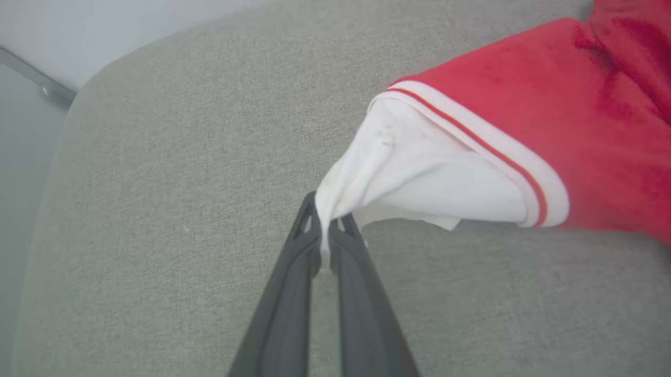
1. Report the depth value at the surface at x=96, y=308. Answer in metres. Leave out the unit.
0.191
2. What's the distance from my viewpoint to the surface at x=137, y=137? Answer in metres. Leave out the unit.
0.246
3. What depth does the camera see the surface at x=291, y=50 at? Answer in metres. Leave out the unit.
0.251
